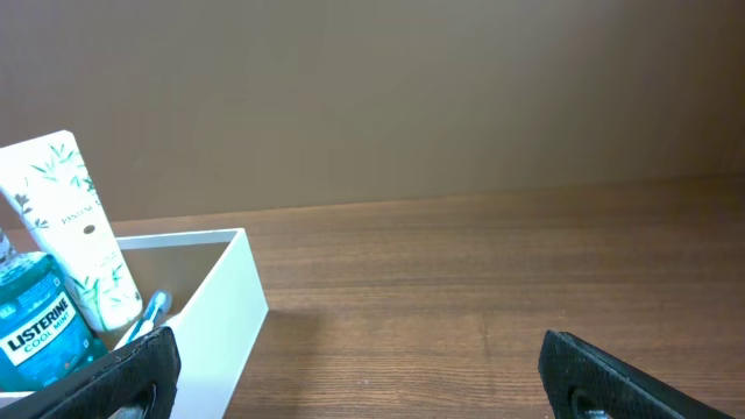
Q1. From where this photo was taken, how far away is the box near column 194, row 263?
1: 38.6 cm
2: 64.4 cm
A1. 1: 38.6 cm

Q2. How far are you from the tube near column 48, row 187? Measure from the fingertips.
1: 120.4 cm
2: 35.0 cm
3: 79.8 cm
4: 52.8 cm
A2. 2: 35.0 cm

Q3. Could you tell me how far to the left or right the box is from the fingers?
1: left by 18.0 cm
2: right by 18.0 cm
A3. 1: left by 18.0 cm

